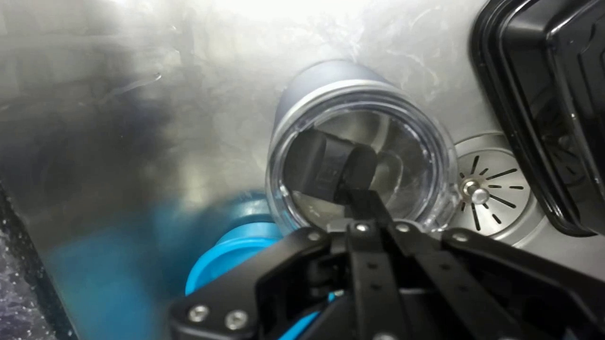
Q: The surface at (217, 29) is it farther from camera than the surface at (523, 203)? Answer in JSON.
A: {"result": false}
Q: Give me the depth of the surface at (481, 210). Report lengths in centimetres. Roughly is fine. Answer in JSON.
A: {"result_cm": 30}
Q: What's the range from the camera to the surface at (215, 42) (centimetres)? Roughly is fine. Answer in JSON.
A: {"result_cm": 25}
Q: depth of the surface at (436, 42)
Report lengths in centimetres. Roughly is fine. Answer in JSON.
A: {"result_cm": 24}
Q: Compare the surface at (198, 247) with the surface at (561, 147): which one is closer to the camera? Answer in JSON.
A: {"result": "surface at (561, 147)"}
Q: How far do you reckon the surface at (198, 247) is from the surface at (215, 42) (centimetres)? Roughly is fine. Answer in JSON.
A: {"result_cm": 18}
